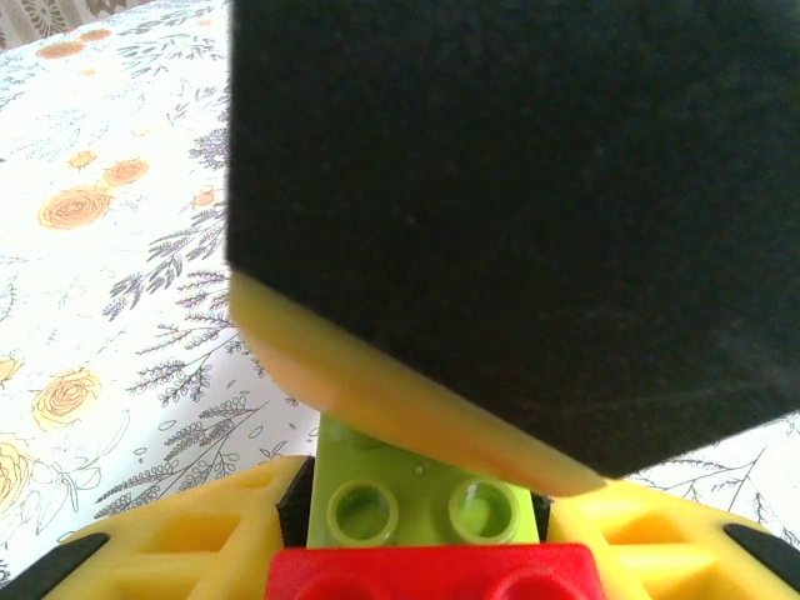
(1) whats the distance gripper tips -> the red two-by-two studded plastic brick seen at x=543, y=571
Solution: about 1.7 in
(2) fingertips—the lime green lego brick seen at x=379, y=494 distance?
Solution: about 1.0 in
